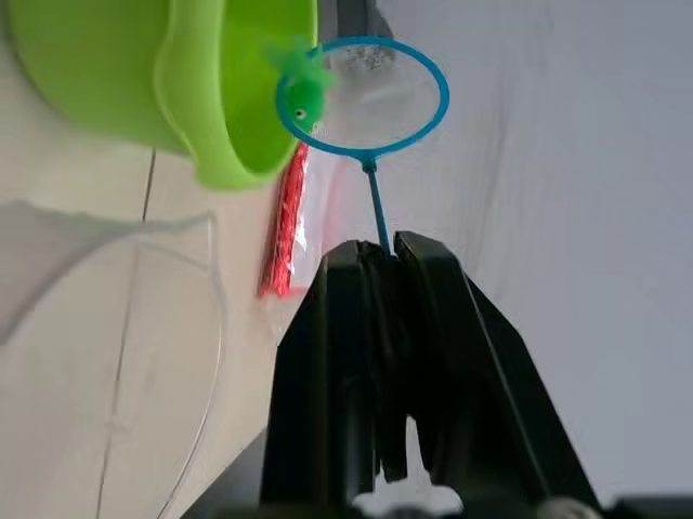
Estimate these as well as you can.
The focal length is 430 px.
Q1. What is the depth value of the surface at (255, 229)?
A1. around 42.2 centimetres

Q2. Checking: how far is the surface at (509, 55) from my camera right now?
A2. around 63.7 centimetres

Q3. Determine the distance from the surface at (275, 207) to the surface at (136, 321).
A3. around 22.3 centimetres

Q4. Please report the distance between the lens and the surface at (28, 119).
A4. around 17.9 centimetres

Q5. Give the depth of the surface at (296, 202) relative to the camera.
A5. around 46.0 centimetres

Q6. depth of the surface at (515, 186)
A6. around 64.6 centimetres

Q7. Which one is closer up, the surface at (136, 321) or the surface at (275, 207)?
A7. the surface at (136, 321)

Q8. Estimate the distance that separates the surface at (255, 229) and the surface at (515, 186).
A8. around 42.1 centimetres

